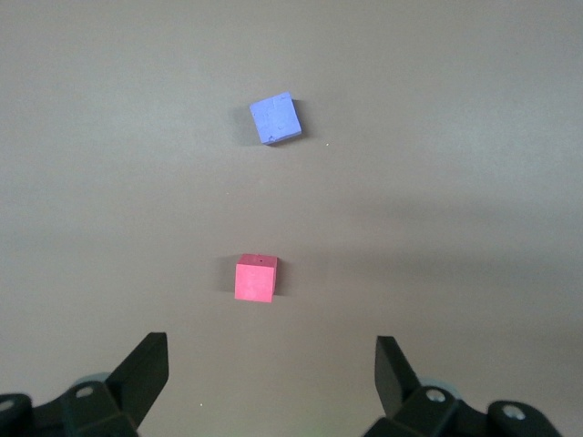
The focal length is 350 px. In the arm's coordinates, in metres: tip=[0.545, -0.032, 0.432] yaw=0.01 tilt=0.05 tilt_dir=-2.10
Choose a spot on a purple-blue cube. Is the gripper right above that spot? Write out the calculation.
Purple-blue cube: pixel (275, 119)
Spot straight below the gripper: (295, 224)
Offset right in the image ≈ -0.024 m
Offset up in the image ≈ 0.163 m
Image right, in the arm's axes = (cos(yaw), sin(yaw)) = (cos(0.01), sin(0.01)) = (1.000, 0.010)
Image up, in the arm's axes = (-sin(yaw), cos(yaw)) = (-0.010, 1.000)
Move = offset right * image right + offset up * image up = -0.024 * (1.000, 0.010) + 0.163 * (-0.010, 1.000) = (-0.026, 0.163) m
Target = tip + move = (0.545, -0.032) + (-0.026, 0.163) = (0.519, 0.131) m
Distance to move = sqrt((-0.026)^2 + 0.163^2) = 0.165 m
Lined up (within 0.02 m)? 0.165 >= 0.02, so no
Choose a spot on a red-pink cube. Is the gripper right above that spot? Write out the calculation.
Red-pink cube: pixel (256, 278)
Spot straight below the gripper: (295, 224)
Offset right in the image ≈ -0.061 m
Offset up in the image ≈ -0.075 m
Image right, in the arm's axes = (cos(yaw), sin(yaw)) = (cos(0.01), sin(0.01)) = (1.000, 0.010)
Image up, in the arm's axes = (-sin(yaw), cos(yaw)) = (-0.010, 1.000)
Move = offset right * image right + offset up * image up = -0.061 * (1.000, 0.010) + (-0.075) * (-0.010, 1.000) = (-0.060, -0.076) m
Target = tip + move = (0.545, -0.032) + (-0.060, -0.076) = (0.485, -0.108) m
Distance to move = sqrt((-0.060)^2 + (-0.076)^2) = 0.097 m
Lined up (within 0.02 m)? 0.097 >= 0.02, so no
